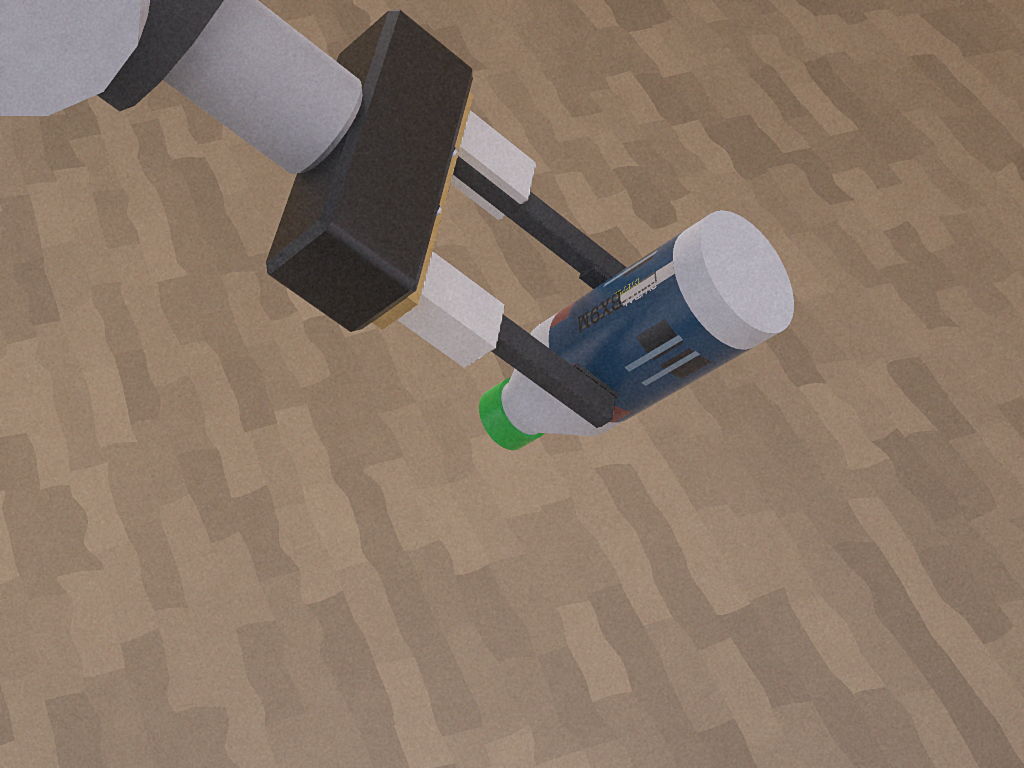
How much extra depth does the spot at <581, 582> have over the bottle at <653, 328> (m)? Roughly is fine.

about 1.5 meters

What is the true 3D distance from the spot at <986, 25> to the bottle at <653, 328> (m)? Roughly is fine.

about 2.5 meters

The spot at <78, 27> — depth (m)? Roughly is fine.

about 0.6 meters

What depth does the camera see the spot at <354, 203> at (m)? Roughly is fine.

about 0.6 meters

Farther one, the spot at <473, 471> or the spot at <313, 34>?

the spot at <313, 34>

